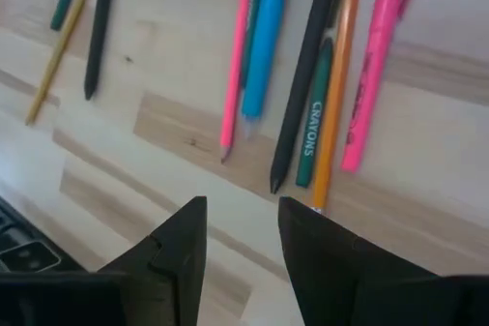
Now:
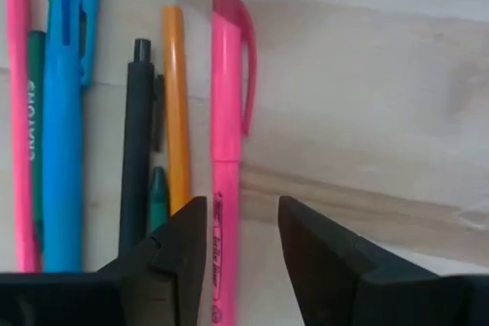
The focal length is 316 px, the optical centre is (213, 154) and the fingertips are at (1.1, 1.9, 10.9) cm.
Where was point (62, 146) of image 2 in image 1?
[269, 18]
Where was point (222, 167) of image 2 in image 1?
[377, 36]
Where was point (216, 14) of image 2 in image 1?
out of view
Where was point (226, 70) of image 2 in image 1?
out of view
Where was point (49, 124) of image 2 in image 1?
[263, 5]
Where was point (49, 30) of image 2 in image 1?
out of view
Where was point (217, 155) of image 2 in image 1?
[375, 26]
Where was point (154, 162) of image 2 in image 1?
[325, 35]
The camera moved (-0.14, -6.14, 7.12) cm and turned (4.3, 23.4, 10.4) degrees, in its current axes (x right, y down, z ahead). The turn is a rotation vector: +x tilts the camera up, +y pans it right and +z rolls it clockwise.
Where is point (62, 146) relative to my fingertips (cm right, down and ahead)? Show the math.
Match in image 1: (269, 18)
Lens distortion: small
With the camera's turn undone = (269, 18) rotated by (-4.3, -23.4, -10.4) degrees = (115, 46)
Shift in y = 46 - 146 = -100 px
Pixels from centre = 46 - 154 = -108 px
Depth = (focal length × move down - pixels from centre × move ahead) / shift = (316 × (-6.14) - (-108) × 7.12) / (-100) = (-1940.24 - (-768.96)) / (-100) = -1171.28 / (-100) = 11.7 cm
Right of the camera = (x - centre x) × depth / focal length = (62 - 213) × 11.7 / 316 = -5.6 cm
Down from the camera = (y - centre y) × depth / focal length = (146 - 154) × 11.7 / 316 = -0.3 cm
Offset = (right, down, depth) - fingertips = (-5.6, -0.3, 11.7) - (1.1, 1.9, 10.9) = (-6.7, -2.2, 0.8) cm
Would the fingertips close on that exact spot? no
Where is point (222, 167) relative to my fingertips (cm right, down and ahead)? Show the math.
Match in image 1: (377, 36)
Lens distortion: small
With the camera's turn undone = (377, 36) rotated by (-4.3, -23.4, -10.4) degrees = (216, 59)
Shift in y = 59 - 167 = -108 px
Pixels from centre = 59 - 154 = -95 px
Depth = (focal length × move down - pixels from centre × move ahead) / shift = (316 × (-6.14) - (-95) × 7.12) / (-108) = (-1940.24 - (-676.4)) / (-108) = -1263.84 / (-108) = 11.7 cm
Right of the camera = (x - centre x) × depth / focal length = (222 - 213) × 11.7 / 316 = 0.3 cm
Down from the camera = (y - centre y) × depth / focal length = (167 - 154) × 11.7 / 316 = 0.5 cm
Offset = (right, down, depth) - fingertips = (0.3, 0.5, 11.7) - (1.1, 1.9, 10.9) = (-0.8, -1.4, 0.8) cm
Would the fingertips close on that exact spot? maybe
